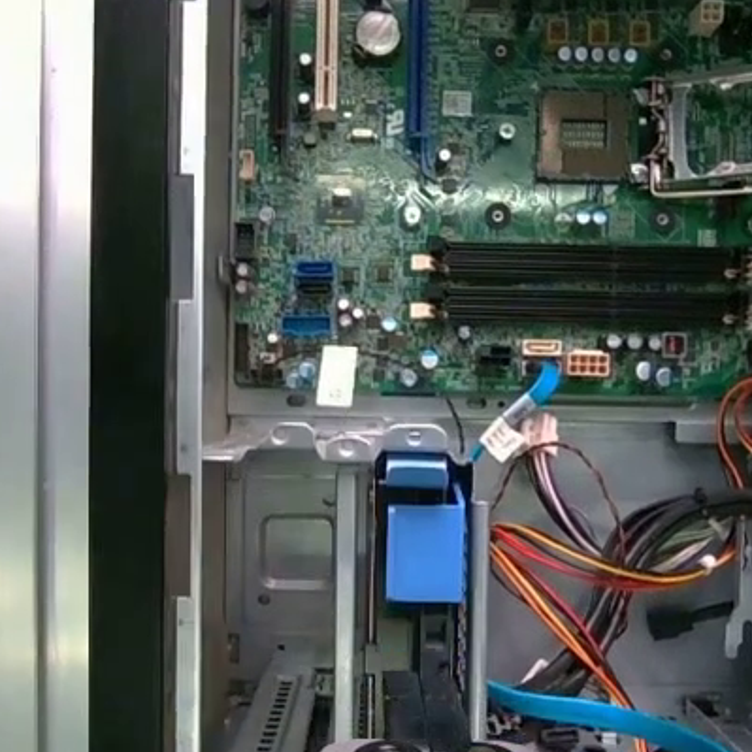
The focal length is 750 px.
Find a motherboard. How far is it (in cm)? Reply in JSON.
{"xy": [474, 200], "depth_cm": 33.8}
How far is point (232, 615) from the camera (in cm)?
35.6
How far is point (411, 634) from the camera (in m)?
0.207
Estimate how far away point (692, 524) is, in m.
0.325
